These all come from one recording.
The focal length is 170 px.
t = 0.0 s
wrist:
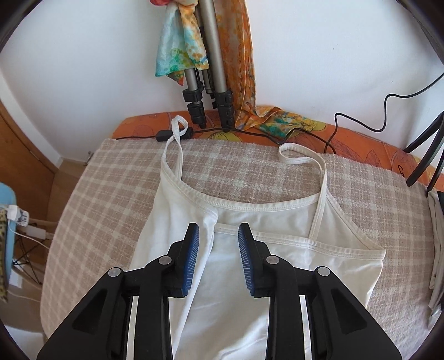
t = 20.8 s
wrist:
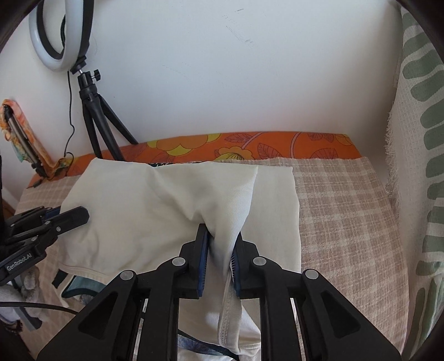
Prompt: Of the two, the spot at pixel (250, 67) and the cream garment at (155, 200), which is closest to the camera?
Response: The cream garment at (155, 200).

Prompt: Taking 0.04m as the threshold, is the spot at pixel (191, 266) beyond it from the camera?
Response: Yes.

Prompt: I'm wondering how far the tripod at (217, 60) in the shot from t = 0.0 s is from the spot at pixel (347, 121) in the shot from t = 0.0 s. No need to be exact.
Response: Approx. 0.24m.

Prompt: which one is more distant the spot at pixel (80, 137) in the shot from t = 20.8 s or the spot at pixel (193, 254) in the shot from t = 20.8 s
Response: The spot at pixel (80, 137) in the shot from t = 20.8 s.

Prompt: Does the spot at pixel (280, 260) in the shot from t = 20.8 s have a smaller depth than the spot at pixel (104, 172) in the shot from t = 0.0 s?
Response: Yes.

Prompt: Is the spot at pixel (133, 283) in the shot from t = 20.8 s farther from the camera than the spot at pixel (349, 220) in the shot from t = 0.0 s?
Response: No.

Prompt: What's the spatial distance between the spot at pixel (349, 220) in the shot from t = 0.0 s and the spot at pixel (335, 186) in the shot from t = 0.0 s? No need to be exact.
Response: Approx. 0.05m.

